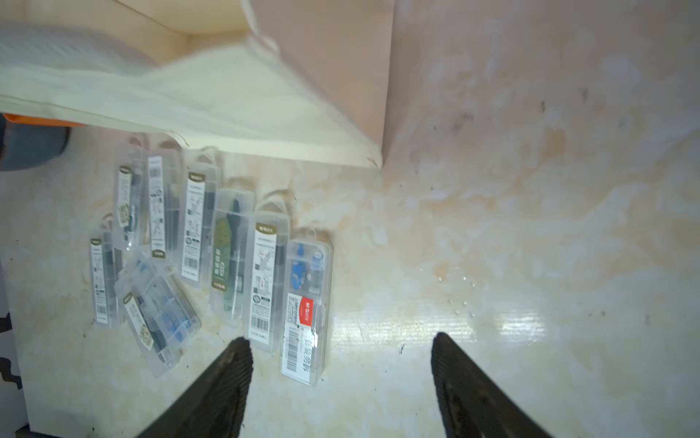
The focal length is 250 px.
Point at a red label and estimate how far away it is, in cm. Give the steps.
Pixel: (307, 303)
Opposite edges: (304, 325), (306, 298)
Size in the image = sqrt((306 - 304)**2 + (325 - 298)**2) = 27 px
Actual size ~ 2.4 cm
Depth = focal length * actual size / size in the image = 250 * 2.4 / 27 = 22.2 cm
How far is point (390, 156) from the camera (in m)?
0.207
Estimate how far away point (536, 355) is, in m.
0.177
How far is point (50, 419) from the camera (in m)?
0.448
